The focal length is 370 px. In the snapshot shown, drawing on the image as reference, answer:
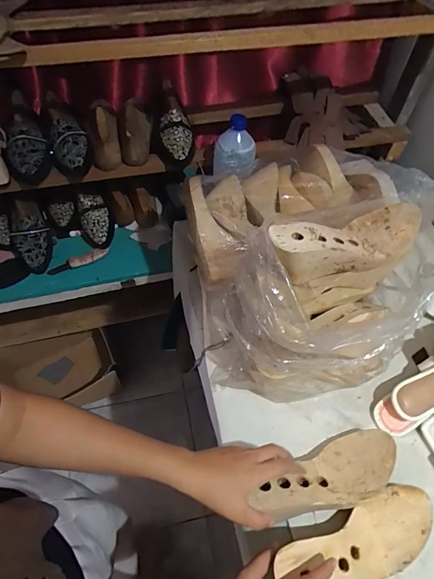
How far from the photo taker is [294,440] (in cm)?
54.9

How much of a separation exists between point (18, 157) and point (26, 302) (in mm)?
316

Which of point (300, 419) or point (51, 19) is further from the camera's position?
point (51, 19)

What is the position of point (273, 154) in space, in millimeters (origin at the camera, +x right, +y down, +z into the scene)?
(131, -311, 862)

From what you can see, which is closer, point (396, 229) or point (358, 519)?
point (358, 519)

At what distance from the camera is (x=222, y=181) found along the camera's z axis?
67.5cm

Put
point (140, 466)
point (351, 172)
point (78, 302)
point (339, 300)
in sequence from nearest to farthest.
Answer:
point (140, 466)
point (339, 300)
point (351, 172)
point (78, 302)

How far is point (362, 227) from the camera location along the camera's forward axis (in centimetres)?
54.4

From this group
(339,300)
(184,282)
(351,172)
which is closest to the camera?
(339,300)

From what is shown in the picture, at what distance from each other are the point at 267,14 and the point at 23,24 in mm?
474

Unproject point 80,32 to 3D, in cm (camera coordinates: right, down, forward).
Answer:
(-26.0, -48.8, 71.0)

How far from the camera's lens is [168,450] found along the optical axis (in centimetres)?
41.5

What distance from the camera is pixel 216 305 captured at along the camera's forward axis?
618mm

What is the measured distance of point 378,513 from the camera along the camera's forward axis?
0.485 metres

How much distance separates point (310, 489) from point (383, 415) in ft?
0.600

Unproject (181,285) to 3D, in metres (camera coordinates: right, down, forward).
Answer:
(-0.083, -0.009, 0.874)

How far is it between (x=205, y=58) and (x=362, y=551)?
966mm

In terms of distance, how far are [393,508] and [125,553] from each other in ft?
2.165

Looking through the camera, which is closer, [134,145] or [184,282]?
[134,145]

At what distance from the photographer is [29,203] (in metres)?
0.854

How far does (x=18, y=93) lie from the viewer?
885mm

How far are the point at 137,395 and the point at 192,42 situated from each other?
1.031 m

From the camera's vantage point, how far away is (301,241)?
0.468 m
